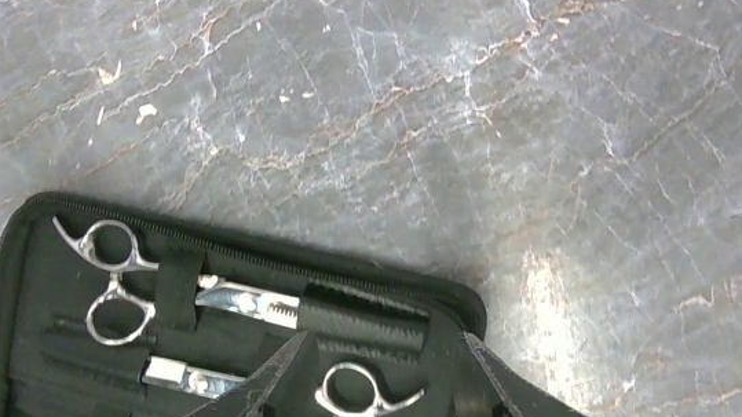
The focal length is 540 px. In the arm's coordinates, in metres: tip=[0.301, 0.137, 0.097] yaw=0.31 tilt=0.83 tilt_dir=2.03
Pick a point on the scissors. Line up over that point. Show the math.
Scissors: at (219, 293)
Spot straight below the gripper: (414, 312)
Offset right in the picture ≈ -0.085 m
Offset up in the picture ≈ 0.007 m
Picture right, in the arm's axes = (cos(yaw), sin(yaw)) = (cos(0.31), sin(0.31)) = (0.952, 0.305)
Picture up, in the arm's axes = (-sin(yaw), cos(yaw)) = (-0.305, 0.952)
Move = offset right · picture right + offset up · picture up = -0.085 · (0.952, 0.305) + 0.007 · (-0.305, 0.952) = (-0.083, -0.019) m
New position = tip + move = (0.301, 0.137) + (-0.083, -0.019) = (0.218, 0.118) m
Length of the move = √((-0.083)² + (-0.019)²) = 0.085 m
Lined up before the move (within 0.02 m)? 0.085 ≥ 0.02, so no
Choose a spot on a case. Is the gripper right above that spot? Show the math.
Case: at (72, 394)
Spot straight below the gripper: (414, 312)
Offset right in the picture ≈ -0.162 m
Offset up in the picture ≈ -0.041 m
Picture right, in the arm's axes = (cos(yaw), sin(yaw)) = (cos(0.31), sin(0.31)) = (0.952, 0.305)
Picture up, in the arm's axes = (-sin(yaw), cos(yaw)) = (-0.305, 0.952)
Move = offset right · picture right + offset up · picture up = -0.162 · (0.952, 0.305) + (-0.041) · (-0.305, 0.952) = (-0.142, -0.088) m
New position = tip + move = (0.301, 0.137) + (-0.142, -0.088) = (0.159, 0.049) m
Length of the move = √((-0.142)² + (-0.088)²) = 0.167 m
Lined up (within 0.02 m)? 0.167 ≥ 0.02, so no
